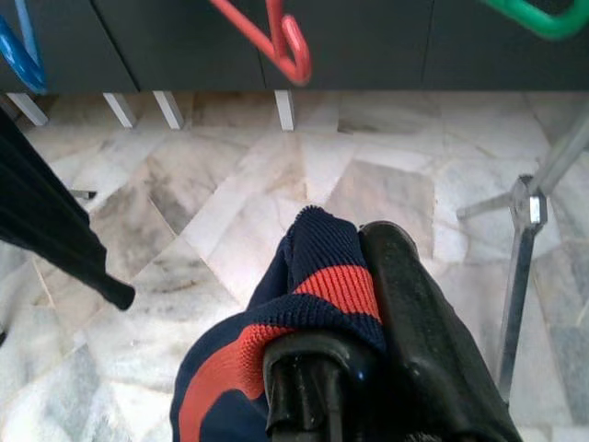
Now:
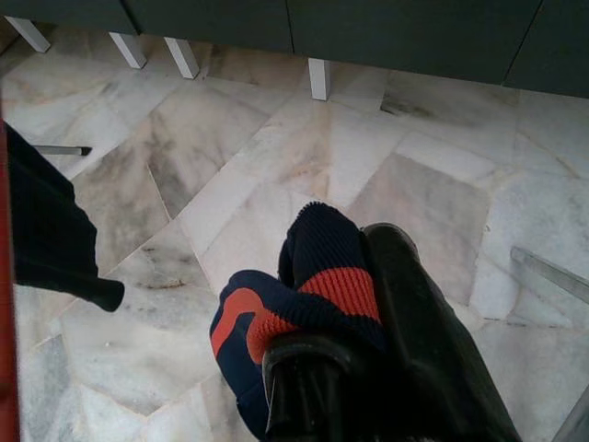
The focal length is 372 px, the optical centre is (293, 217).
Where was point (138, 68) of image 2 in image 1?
[130, 127]
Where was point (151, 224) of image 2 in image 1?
[159, 242]
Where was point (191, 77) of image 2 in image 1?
[178, 128]
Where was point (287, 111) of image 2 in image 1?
[263, 142]
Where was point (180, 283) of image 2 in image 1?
[192, 282]
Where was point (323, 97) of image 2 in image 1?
[291, 127]
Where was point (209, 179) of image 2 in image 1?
[205, 200]
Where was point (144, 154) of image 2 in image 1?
[145, 190]
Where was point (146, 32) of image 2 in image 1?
[144, 90]
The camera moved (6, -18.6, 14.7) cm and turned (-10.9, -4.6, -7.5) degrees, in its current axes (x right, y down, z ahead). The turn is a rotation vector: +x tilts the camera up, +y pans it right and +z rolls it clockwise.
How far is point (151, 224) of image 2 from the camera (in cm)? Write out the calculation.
In image 1: (159, 242)
Lens distortion: small
With the camera's turn undone = (159, 242) rotated by (10.9, 4.6, 7.5) degrees = (193, 156)
Parallax in y = 156 - 224 = -68 px
Pixels from centre = 156 - 217 = -61 px
Depth = (focal length * move down - pixels from centre * move ahead) / parallax = (372 * (-18.6) - (-61) * 14.7) / (-68) = (-6919.2 - (-896.7)) / (-68) = -6022.5 / (-68) = 88.6 cm
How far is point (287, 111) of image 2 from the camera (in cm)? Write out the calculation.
In image 1: (263, 142)
Lens distortion: small
With the camera's turn undone = (263, 142) rotated by (10.9, 4.6, 7.5) degrees = (307, 63)
Parallax in y = 63 - 111 = -48 px
Pixels from centre = 63 - 217 = -154 px
Depth = (focal length * move down - pixels from centre * move ahead) / parallax = (372 * (-18.6) - (-154) * 14.7) / (-48) = (-6919.2 - (-2263.8)) / (-48) = -4655.4 / (-48) = 97.0 cm
